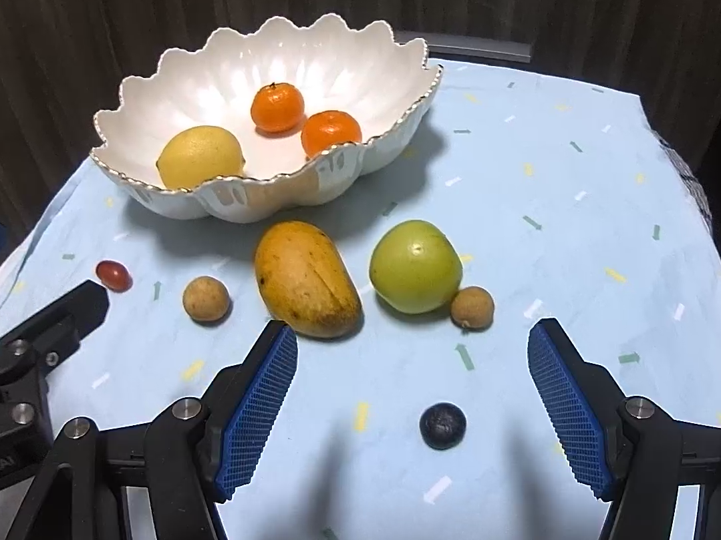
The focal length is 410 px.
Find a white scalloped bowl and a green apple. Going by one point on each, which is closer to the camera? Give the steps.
White scalloped bowl: at (379, 157), depth ~ 26.1 cm
Green apple: at (414, 265), depth ~ 19.7 cm
Depths: 19.7 < 26.1
Closer to the camera: green apple
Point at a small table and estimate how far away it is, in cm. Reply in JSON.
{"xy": [640, 237], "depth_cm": 25.4}
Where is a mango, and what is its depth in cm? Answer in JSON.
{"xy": [307, 279], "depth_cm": 20.1}
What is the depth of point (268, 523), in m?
0.132
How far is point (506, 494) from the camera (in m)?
0.146
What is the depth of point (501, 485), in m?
0.149
